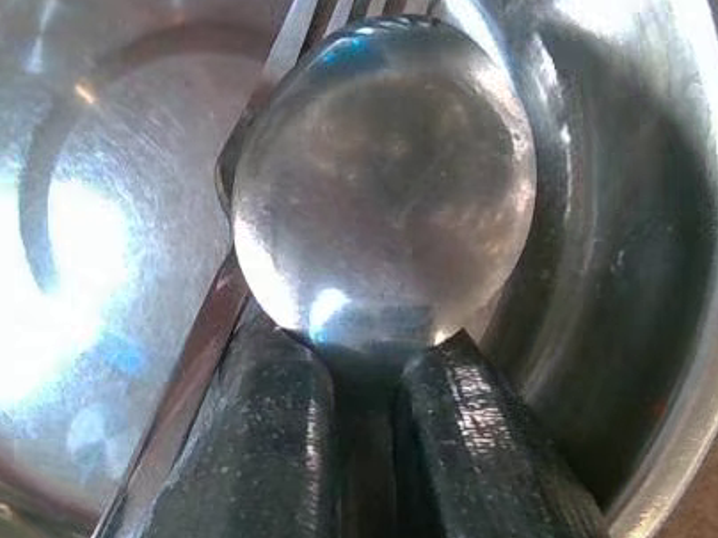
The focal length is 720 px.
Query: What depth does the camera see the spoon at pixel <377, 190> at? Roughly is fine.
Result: Maybe 8 cm.
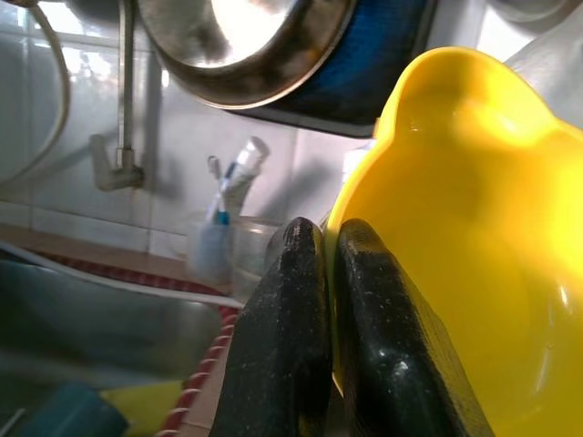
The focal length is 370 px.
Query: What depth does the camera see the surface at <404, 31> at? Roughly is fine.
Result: Maybe 38 cm.
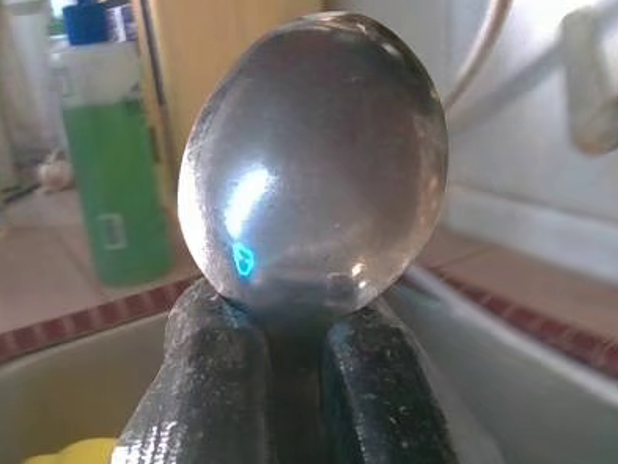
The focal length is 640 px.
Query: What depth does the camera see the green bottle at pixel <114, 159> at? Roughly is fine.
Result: Maybe 42 cm.
